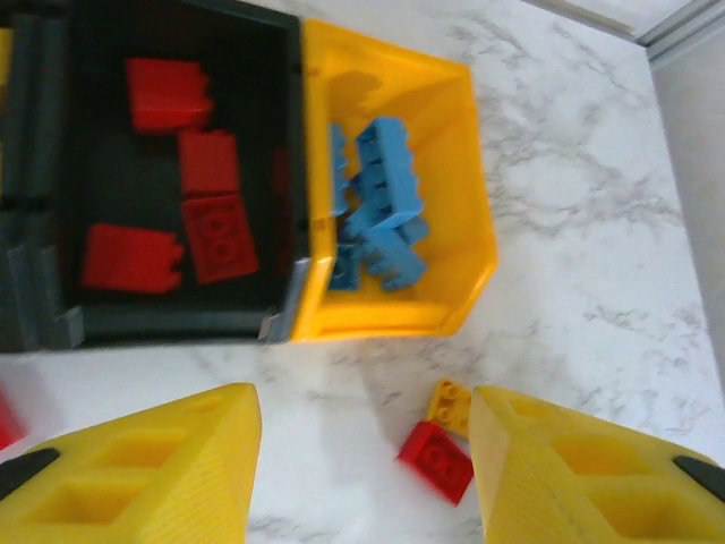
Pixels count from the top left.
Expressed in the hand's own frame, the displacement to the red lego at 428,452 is 4 cm right, 18 cm down and 13 cm forward.
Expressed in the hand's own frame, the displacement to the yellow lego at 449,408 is 6 cm right, 16 cm down and 15 cm forward.
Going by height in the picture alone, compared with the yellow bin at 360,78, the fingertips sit lower.
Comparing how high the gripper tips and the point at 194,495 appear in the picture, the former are higher.
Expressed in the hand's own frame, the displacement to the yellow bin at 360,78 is 1 cm left, 4 cm up and 25 cm forward.
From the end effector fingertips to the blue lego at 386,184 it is 20 cm.
